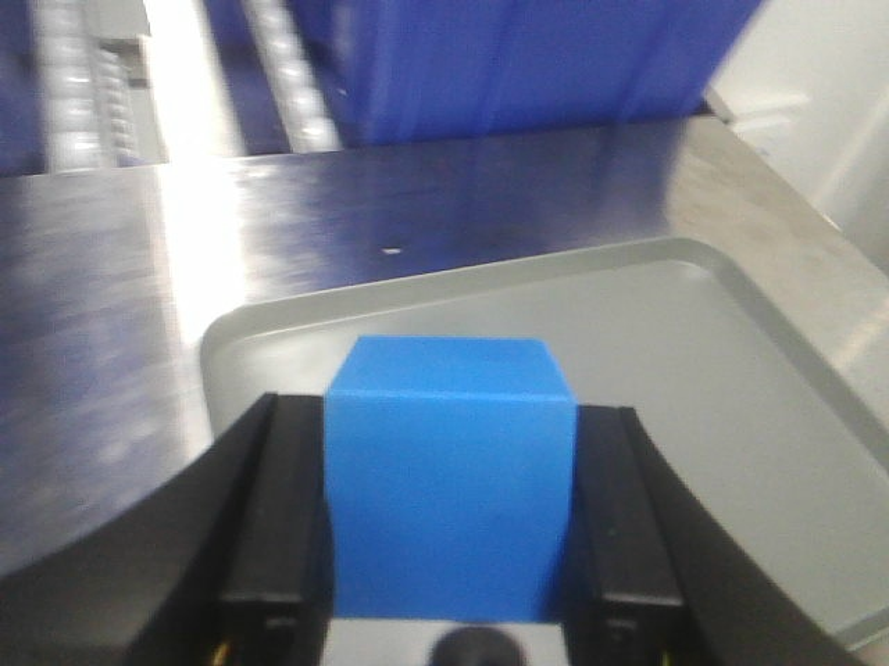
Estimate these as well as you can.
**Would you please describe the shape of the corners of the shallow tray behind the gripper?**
The visible corners of the tray are rounded.

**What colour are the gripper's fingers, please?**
The gripper's fingers are black.

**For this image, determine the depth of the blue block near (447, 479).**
9.6cm.

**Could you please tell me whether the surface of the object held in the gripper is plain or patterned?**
The surface of the held object looks plain, with no visible pattern.

